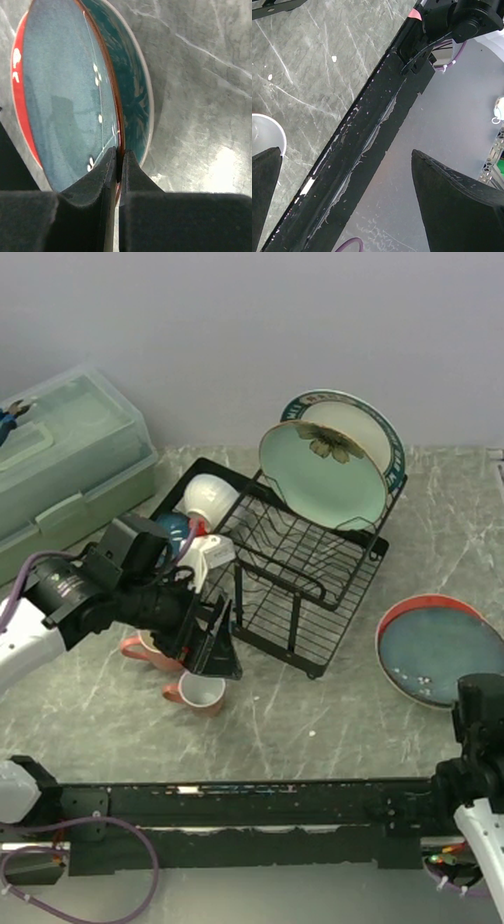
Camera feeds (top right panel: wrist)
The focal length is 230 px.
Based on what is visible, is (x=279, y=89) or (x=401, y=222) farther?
(x=401, y=222)

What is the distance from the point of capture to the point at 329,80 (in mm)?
361

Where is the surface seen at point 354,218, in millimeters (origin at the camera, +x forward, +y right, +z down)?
(429, -45, 177)

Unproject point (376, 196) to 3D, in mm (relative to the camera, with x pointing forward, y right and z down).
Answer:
(457, -4, 142)

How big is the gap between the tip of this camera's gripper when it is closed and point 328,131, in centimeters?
23.3

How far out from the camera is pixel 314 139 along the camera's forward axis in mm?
357

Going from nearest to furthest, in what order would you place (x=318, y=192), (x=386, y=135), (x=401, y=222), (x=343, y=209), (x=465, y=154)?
(x=318, y=192) < (x=343, y=209) < (x=386, y=135) < (x=401, y=222) < (x=465, y=154)

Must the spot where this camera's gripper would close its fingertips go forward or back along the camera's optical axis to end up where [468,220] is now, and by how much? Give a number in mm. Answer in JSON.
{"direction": "back", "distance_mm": 69}

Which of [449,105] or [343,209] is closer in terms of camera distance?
[343,209]

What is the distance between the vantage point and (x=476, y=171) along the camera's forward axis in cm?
70.6

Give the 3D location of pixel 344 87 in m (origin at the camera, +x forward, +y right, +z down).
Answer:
(0.380, -0.058, -0.065)

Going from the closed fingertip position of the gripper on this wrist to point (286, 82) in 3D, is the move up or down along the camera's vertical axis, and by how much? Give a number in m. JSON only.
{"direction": "up", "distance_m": 0.082}

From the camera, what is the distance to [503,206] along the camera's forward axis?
63 millimetres

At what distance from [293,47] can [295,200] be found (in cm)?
23.6

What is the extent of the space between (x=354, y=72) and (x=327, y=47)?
0.063m

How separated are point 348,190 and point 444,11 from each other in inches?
14.48

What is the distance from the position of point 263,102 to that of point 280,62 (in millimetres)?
61

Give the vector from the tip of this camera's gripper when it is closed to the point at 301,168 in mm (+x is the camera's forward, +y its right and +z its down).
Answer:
(202, -100, 50)

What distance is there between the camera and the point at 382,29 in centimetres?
41.5

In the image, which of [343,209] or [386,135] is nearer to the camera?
[343,209]

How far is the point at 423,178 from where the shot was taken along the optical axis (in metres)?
0.124

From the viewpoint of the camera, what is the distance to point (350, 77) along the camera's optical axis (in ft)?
1.263

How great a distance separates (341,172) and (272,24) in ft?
0.837

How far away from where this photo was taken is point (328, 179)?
383 millimetres

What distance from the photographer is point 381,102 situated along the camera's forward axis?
1.420ft

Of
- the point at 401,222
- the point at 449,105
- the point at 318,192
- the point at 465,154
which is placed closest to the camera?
the point at 318,192

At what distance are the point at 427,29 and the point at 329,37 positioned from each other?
20.5 cm
